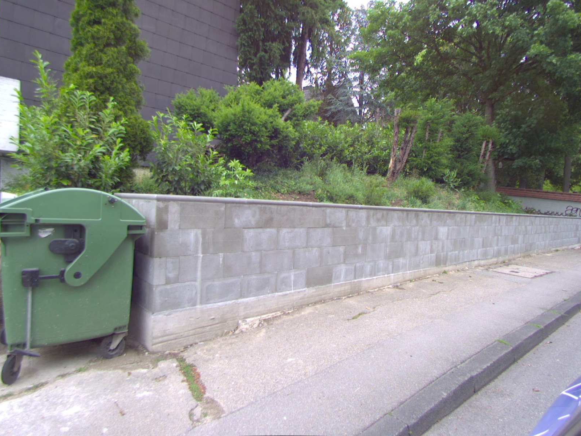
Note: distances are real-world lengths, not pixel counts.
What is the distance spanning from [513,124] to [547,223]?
700 cm

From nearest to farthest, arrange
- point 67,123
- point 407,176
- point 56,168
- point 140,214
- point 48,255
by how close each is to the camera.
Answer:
point 48,255 < point 140,214 < point 56,168 < point 67,123 < point 407,176

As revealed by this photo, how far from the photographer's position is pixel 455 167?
521 inches

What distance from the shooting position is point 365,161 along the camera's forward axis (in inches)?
454

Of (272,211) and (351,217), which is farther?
(351,217)

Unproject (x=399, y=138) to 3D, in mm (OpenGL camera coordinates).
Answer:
(3823, 2689, -12708)

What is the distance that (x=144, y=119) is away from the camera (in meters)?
5.14

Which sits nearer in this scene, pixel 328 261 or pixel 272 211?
pixel 272 211

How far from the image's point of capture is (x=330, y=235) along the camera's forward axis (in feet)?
16.0

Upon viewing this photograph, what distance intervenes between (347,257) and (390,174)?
20.5 ft

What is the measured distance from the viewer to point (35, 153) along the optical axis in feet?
13.1

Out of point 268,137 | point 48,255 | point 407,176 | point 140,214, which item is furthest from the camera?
point 407,176

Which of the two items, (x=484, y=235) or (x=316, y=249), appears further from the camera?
(x=484, y=235)

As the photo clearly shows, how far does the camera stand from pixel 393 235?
5.89m

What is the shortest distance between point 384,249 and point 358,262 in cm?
66

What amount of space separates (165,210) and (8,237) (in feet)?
3.87

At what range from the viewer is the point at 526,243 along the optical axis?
1034 cm

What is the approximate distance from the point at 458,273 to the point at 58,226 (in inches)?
267

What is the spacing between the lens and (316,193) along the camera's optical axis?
23.5 feet

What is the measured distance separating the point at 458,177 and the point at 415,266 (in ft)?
26.8

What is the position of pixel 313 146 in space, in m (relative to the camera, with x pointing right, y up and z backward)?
(0.63, 1.83, -9.58)

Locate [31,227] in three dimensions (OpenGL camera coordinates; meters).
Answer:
(-1.92, -0.07, -2.64)

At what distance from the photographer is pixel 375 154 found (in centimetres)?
1185
